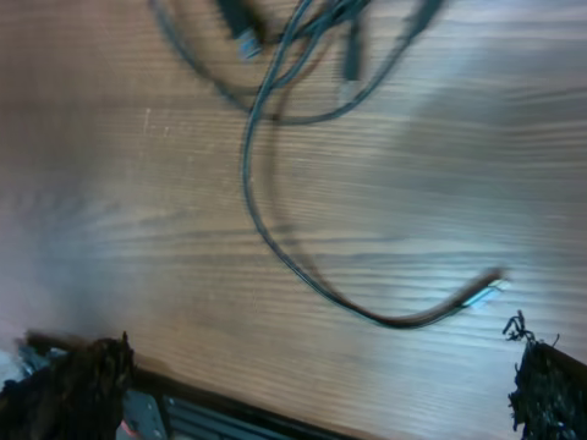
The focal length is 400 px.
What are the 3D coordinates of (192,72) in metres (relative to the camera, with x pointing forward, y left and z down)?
(0.279, 0.069, -0.102)

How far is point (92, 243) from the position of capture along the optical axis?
41.2cm

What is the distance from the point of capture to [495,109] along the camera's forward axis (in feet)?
0.653

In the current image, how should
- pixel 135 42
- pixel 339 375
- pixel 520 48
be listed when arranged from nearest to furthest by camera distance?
pixel 520 48, pixel 135 42, pixel 339 375

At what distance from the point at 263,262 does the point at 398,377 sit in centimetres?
13.6

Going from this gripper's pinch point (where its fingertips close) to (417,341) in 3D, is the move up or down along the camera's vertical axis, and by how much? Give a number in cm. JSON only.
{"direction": "down", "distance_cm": 5.3}

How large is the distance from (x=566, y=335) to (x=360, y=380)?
0.156m

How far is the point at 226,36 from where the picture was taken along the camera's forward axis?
0.256 m

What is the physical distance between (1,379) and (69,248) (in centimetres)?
39.6

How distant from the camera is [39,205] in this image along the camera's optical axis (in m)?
0.427

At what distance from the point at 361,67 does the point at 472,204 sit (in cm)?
10.2

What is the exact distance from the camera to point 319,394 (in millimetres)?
346

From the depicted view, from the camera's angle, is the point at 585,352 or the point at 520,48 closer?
the point at 520,48

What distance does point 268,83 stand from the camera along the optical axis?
255 mm

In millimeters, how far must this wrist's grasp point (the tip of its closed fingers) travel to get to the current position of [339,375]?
252

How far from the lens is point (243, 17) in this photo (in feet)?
0.751

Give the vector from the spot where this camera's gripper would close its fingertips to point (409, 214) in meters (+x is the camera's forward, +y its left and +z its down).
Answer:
(0.149, -0.065, -0.038)

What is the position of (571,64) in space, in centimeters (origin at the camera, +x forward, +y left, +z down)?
(17.6, -13.3, -7.5)

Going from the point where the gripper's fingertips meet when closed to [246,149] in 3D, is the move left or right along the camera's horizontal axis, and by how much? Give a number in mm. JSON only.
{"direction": "left", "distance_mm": 40}

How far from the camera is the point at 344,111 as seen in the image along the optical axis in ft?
0.782

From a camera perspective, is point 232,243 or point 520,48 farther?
point 232,243

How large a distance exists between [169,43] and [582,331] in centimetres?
32.3

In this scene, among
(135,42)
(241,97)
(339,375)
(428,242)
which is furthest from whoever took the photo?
(339,375)

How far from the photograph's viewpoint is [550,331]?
229 millimetres

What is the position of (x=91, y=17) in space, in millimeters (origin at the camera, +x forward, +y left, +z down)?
(302, 148, -149)

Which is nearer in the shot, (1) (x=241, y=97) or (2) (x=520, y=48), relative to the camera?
(2) (x=520, y=48)

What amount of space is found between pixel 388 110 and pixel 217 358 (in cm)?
29.0
